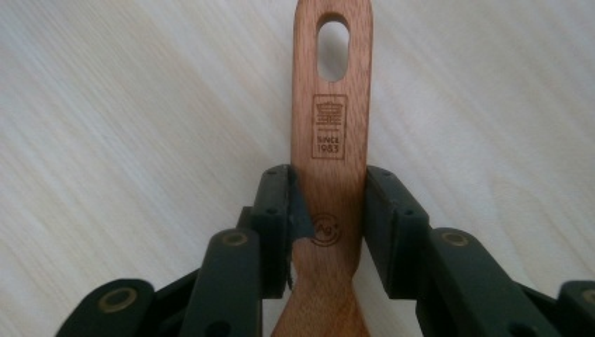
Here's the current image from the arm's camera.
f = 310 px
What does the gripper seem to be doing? It seems to be gripping a wooden utensil by its handle.
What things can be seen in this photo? Wooden utensil, black gripper jaws, pale wood-grain surface
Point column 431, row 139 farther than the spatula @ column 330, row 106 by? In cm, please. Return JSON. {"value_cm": 3.8}
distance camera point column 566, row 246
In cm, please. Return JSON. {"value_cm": 12.6}
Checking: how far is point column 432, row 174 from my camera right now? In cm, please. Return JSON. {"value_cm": 12.8}
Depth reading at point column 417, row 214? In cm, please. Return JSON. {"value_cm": 7.2}
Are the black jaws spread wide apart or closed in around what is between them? Closed in around it
